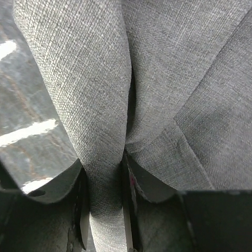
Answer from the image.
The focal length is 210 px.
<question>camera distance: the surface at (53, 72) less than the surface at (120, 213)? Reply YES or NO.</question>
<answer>YES.</answer>
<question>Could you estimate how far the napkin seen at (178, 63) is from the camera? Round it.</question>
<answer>5in.</answer>
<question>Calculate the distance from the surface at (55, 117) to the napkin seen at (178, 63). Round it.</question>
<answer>4in.</answer>
